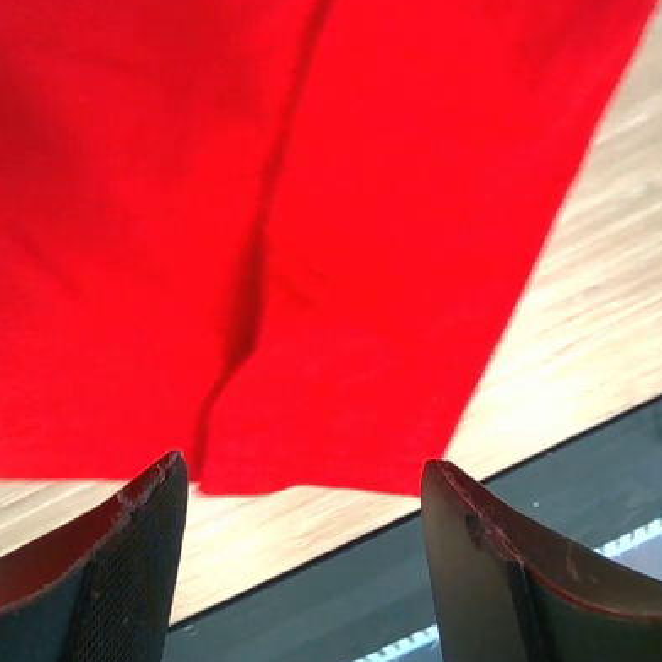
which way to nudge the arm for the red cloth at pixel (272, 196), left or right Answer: I'd say left.
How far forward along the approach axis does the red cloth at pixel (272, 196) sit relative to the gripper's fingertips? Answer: Roughly 13 cm.
